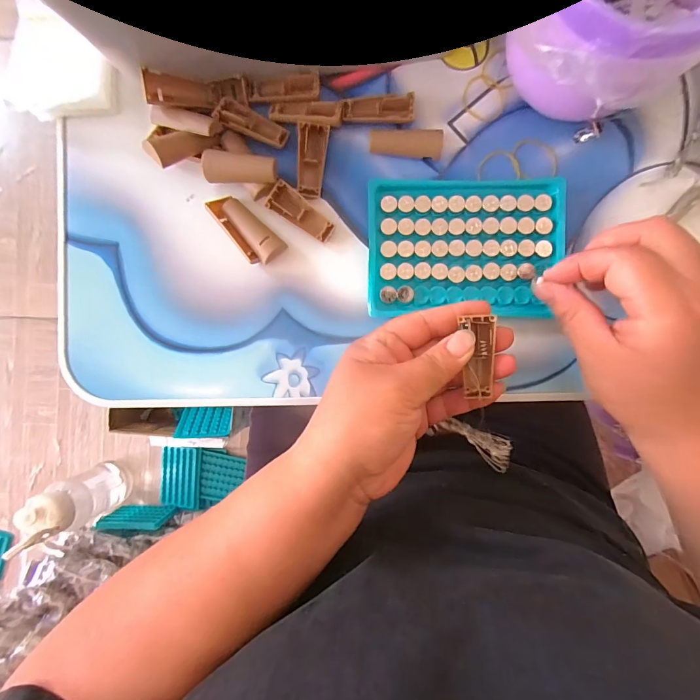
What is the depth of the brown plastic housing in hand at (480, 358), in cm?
22.5
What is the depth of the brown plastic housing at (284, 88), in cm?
26.4
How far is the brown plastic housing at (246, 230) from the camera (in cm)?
26.3
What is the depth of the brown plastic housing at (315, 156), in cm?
26.3
